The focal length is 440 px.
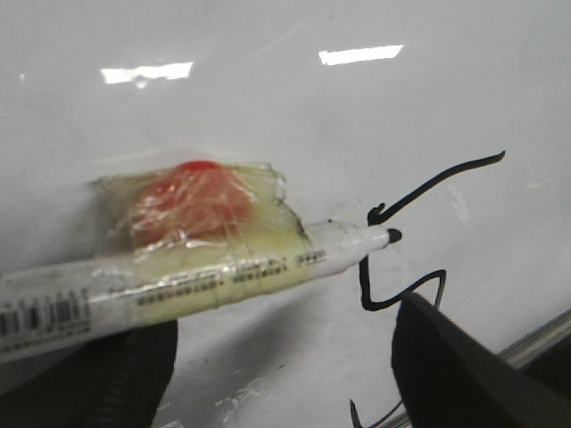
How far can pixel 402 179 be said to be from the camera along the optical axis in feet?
0.512

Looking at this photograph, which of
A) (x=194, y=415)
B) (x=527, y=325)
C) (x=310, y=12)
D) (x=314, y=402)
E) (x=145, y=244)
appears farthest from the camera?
(x=527, y=325)

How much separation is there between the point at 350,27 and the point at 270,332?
10.0cm

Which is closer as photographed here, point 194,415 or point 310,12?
point 310,12

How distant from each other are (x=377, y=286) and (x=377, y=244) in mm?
46

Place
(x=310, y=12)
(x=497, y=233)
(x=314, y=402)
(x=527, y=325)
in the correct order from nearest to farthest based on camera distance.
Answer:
(x=310, y=12) < (x=314, y=402) < (x=497, y=233) < (x=527, y=325)

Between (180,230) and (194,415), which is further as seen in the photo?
(194,415)

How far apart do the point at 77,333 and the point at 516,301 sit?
0.764ft

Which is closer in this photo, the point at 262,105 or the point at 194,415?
the point at 262,105

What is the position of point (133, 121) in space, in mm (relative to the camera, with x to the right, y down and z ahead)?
(-35, -17, 100)

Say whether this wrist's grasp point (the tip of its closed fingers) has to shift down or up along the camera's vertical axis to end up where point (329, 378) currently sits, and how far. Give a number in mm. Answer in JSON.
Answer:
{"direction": "down", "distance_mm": 41}

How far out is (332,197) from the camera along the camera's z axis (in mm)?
141

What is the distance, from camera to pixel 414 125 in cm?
14.9

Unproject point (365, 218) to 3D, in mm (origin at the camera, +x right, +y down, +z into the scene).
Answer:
(28, 8, 153)

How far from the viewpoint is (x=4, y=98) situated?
3.38 inches

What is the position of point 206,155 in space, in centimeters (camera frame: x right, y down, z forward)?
(-2.0, -1.0, 11.2)

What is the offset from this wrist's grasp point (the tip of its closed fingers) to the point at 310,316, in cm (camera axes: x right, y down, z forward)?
(0.9, 1.0, 4.2)

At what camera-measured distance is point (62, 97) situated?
91 mm

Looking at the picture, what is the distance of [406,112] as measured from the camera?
144 millimetres

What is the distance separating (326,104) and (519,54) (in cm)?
8.7

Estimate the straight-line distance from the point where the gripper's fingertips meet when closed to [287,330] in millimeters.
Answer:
41

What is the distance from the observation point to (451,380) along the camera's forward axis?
0.085m

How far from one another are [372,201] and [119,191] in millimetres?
86

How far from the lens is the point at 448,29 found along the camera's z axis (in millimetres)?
140

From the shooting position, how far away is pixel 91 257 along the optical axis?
10.7 centimetres

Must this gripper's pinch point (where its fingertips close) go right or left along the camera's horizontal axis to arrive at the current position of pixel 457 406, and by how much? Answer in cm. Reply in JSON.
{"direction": "right", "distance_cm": 3.2}

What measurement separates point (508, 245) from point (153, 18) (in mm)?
193
